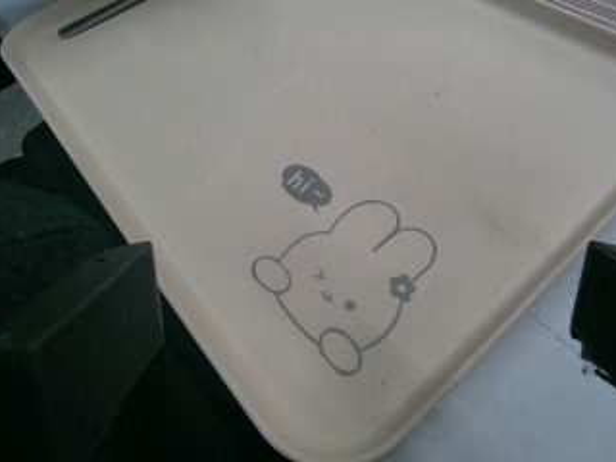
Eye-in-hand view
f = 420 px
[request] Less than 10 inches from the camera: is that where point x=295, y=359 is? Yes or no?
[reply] Yes.
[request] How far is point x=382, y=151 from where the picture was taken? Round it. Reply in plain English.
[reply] The distance from the camera to point x=382, y=151 comes out to 9 inches.
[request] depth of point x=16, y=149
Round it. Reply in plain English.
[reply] The distance between the lens and point x=16, y=149 is 50 inches.
